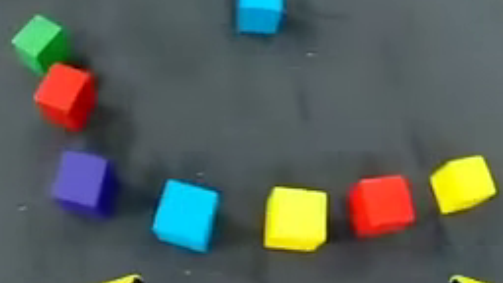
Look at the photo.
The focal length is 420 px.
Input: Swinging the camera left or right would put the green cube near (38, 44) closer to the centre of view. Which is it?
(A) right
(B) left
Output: B
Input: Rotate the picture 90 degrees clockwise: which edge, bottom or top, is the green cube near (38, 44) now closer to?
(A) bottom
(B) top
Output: B
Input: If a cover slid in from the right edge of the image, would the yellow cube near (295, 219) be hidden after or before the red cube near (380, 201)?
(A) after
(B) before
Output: A
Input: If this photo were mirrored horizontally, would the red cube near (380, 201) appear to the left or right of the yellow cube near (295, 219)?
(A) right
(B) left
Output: B
